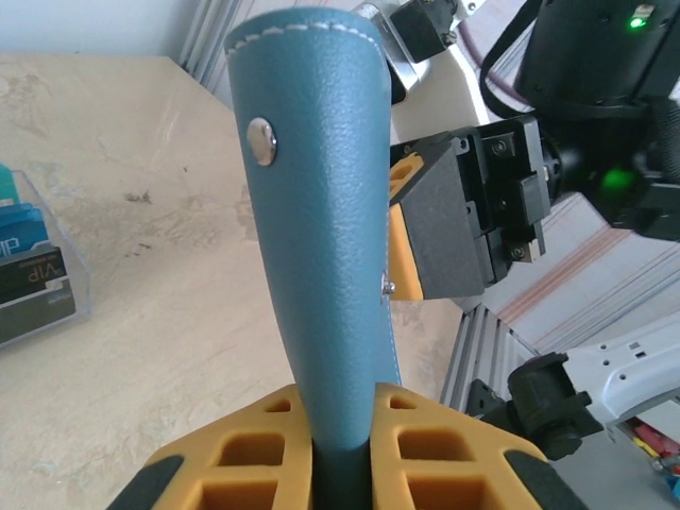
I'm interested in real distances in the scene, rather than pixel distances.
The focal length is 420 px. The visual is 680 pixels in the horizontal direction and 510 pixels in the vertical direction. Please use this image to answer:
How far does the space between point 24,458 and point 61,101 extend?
0.43m

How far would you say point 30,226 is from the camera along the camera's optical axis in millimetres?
317

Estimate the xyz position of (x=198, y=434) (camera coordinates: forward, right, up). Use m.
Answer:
(0.070, -0.023, -0.031)

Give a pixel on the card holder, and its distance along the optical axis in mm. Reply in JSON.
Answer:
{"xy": [319, 213], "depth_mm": 55}

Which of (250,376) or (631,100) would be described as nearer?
(631,100)

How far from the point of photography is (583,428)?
408mm

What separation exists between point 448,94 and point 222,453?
171 mm

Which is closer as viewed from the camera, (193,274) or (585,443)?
(193,274)

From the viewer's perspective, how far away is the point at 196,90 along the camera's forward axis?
28.61 inches

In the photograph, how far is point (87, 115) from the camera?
524 millimetres

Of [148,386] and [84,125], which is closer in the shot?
[148,386]

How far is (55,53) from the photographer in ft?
1.89

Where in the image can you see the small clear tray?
(65, 303)

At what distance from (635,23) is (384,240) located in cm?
19.3

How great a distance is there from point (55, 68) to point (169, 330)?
0.42 meters

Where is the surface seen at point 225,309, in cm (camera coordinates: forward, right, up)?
(43.5, -11.6, -6.0)

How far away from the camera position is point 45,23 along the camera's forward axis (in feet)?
1.95

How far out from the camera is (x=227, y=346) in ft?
1.33

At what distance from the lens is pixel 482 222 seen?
172mm
